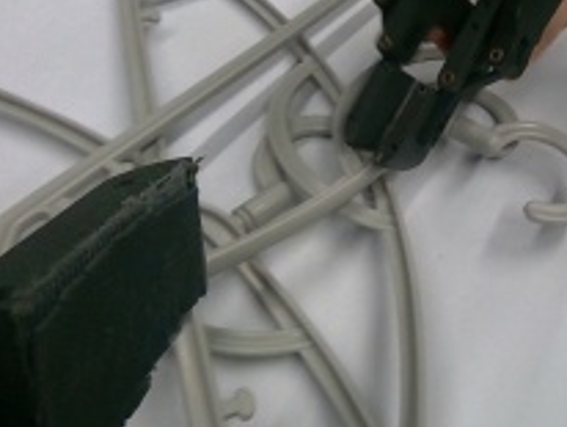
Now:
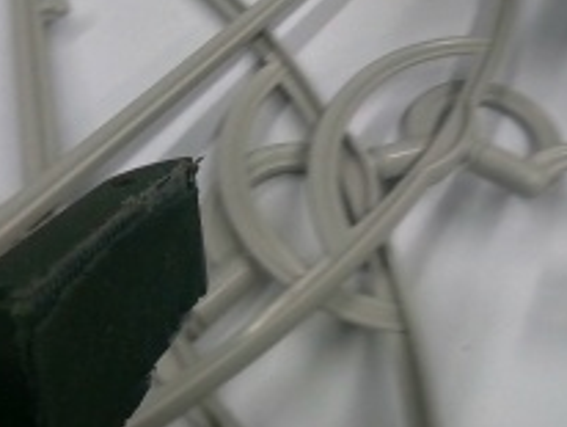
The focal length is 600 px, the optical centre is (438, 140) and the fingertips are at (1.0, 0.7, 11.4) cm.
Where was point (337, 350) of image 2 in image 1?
[350, 248]
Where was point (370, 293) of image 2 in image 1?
[373, 207]
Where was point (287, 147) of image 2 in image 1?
[318, 117]
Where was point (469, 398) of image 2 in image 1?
[443, 284]
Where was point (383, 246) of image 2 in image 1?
[383, 176]
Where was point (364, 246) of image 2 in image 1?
[371, 175]
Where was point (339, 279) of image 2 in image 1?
[349, 195]
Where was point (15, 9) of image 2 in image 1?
[122, 17]
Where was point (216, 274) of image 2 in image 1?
[266, 190]
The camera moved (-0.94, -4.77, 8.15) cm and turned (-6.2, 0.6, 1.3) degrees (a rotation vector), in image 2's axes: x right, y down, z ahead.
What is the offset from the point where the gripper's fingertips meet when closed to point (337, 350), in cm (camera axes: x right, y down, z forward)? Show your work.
Match in image 1: (350, 248)
Lens distortion: small
Without the rotation = (350, 248) rotated by (6.2, -0.6, -1.3) degrees = (347, 184)
Parallax in y = 184 − 350 = -166 px
Pixels from centre = 184 − 140 = 44 px
Depth = (focal length × move down − pixels from centre × move ahead) / parallax = (600 × (-4.77) − 44 × 8.15) / (-166) = (-2862 − 358.6) / (-166) = -3220.6 / (-166) = 19.4 cm
Right of the camera = (x − centre x) × depth / focal length = (337 − 438) × 19.4 / 600 = -3.3 cm
Down from the camera = (y − centre y) × depth / focal length = (350 − 140) × 19.4 / 600 = 6.8 cm
Offset = (right, down, depth) − fingertips = (-3.3, 6.8, 19.4) − (1.0, 0.7, 11.4) = (-4.3, 6.1, 8.0) cm
Would closing now pinch that exact spot? no
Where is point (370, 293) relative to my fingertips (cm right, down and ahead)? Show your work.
Match in image 1: (373, 207)
Lens distortion: small
Without the rotation = (373, 207) rotated by (6.2, -0.6, -1.3) degrees = (368, 143)
Parallax in y = 143 − 293 = -150 px
Pixels from centre = 143 − 140 = 3 px
Depth = (focal length × move down − pixels from centre × move ahead) / parallax = (600 × (-4.77) − 3 × 8.15) / (-150) = (-2862 − 24.45) / (-150) = -2886.45 / (-150) = 19.2 cm
Right of the camera = (x − centre x) × depth / focal length = (370 − 438) × 19.2 / 600 = -2.2 cm
Down from the camera = (y − centre y) × depth / focal length = (293 − 140) × 19.2 / 600 = 4.9 cm
Offset = (right, down, depth) − fingertips = (-2.2, 4.9, 19.2) − (1.0, 0.7, 11.4) = (-3.2, 4.2, 7.8) cm
Would closing now pinch that exact spot? no
